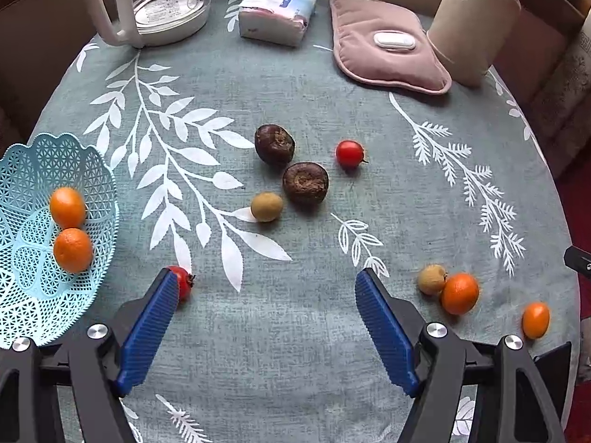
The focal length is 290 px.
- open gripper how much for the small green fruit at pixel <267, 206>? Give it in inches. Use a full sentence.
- A grasp on the small green fruit at pixel <267, 206> requires a jaw opening of about 1.1 in.
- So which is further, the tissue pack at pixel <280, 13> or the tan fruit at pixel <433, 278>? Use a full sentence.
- For the tissue pack at pixel <280, 13> versus the tan fruit at pixel <433, 278>, the deeper object is the tissue pack.
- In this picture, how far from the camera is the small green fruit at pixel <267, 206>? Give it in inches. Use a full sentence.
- The small green fruit at pixel <267, 206> lies at roughly 9.7 in from the camera.
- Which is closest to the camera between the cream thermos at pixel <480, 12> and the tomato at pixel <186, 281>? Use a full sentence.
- Looking at the cream thermos at pixel <480, 12> and the tomato at pixel <186, 281>, the camera sits closer to the tomato.
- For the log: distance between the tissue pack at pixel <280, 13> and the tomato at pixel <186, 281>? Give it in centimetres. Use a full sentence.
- The vector from the tissue pack at pixel <280, 13> to the tomato at pixel <186, 281> has a length of 34.9 cm.
